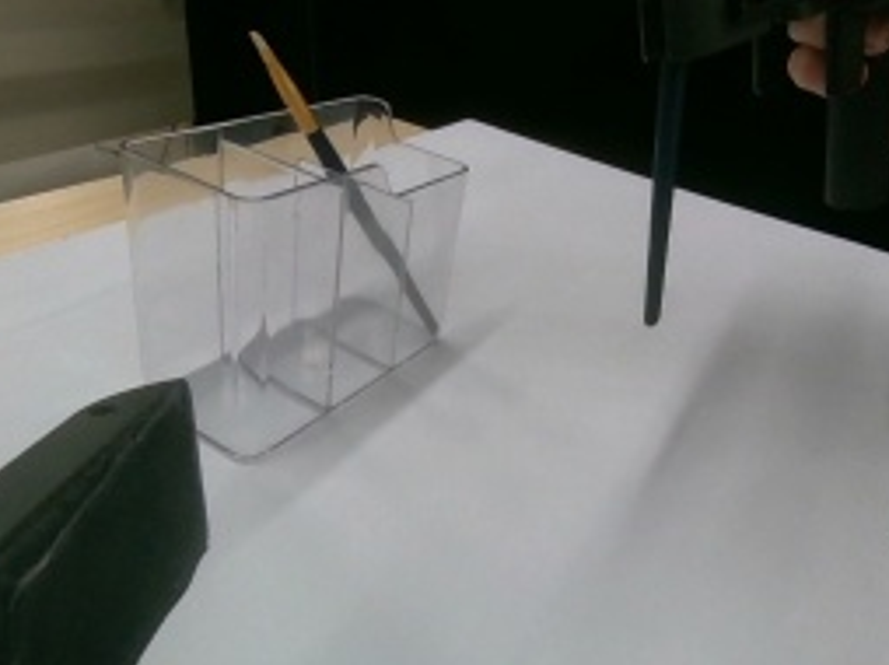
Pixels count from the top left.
Planning a pinch grasp on the holder: how wide is it? Use m. A rough figure will do. Just the number. 0.13
Depth to the holder, please. Use m. A rough figure will do. Just the number. 0.25
